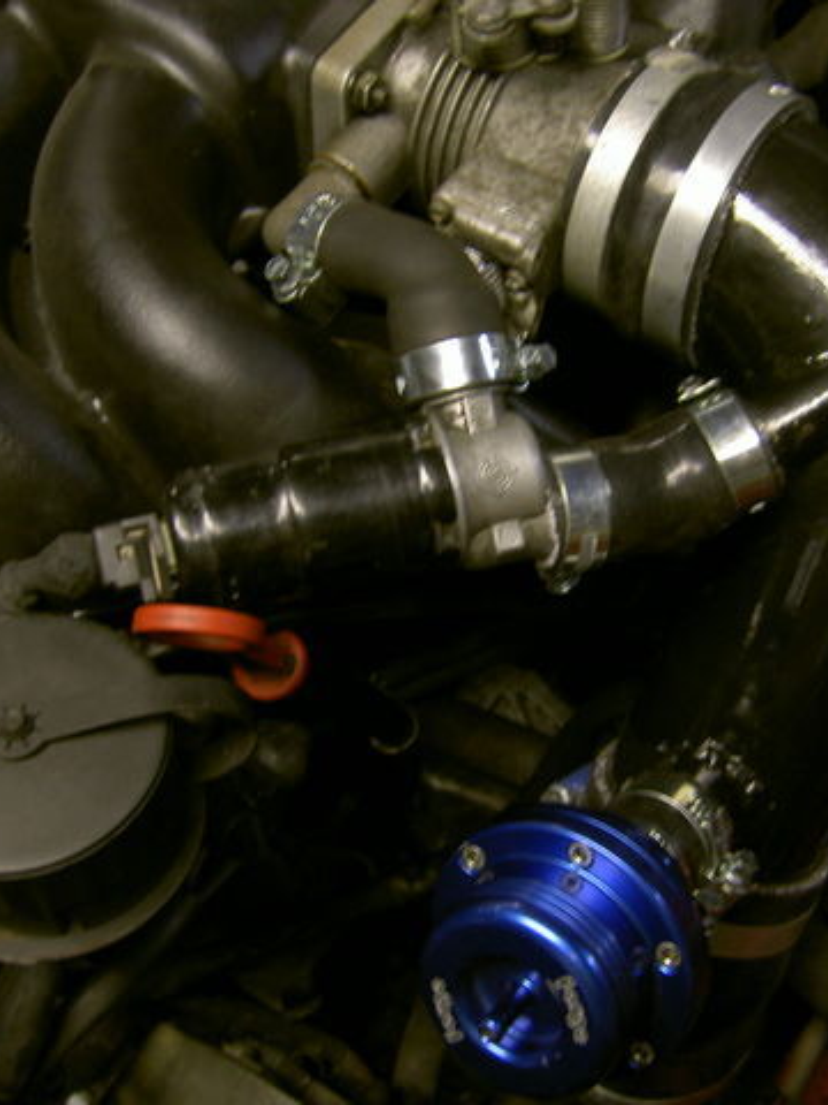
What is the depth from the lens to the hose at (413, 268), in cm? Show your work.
Opposite edges: (348, 201), (471, 336)
Physical size parallel to the image plane ≈ 5.1 cm
Size in the image = √((471 − 348)² + (336 − 201)²) = 183 px
Focal length ≈ 1440 px
Distance from the camera = focal length × physical size / size in the image = 1440 × 5.1 / 183 = 40.1 cm
